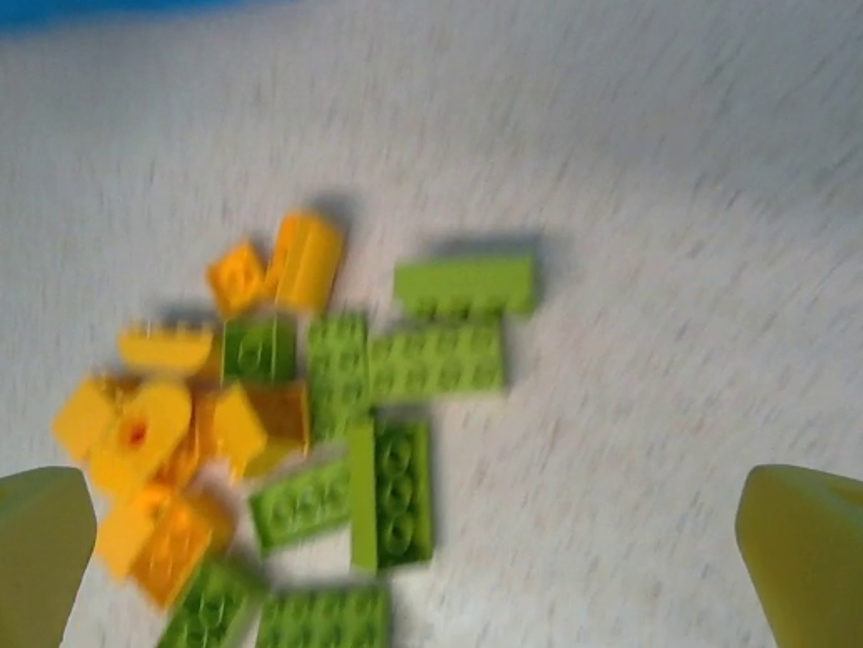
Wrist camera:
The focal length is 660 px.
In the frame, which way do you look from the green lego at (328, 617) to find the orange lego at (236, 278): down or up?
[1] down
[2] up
2
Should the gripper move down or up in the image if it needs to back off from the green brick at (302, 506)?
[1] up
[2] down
1
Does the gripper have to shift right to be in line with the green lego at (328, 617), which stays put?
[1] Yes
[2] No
2
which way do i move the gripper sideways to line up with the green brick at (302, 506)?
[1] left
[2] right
1
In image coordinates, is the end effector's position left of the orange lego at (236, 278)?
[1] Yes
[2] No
2
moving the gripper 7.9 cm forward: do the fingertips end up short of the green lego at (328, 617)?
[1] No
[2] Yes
2
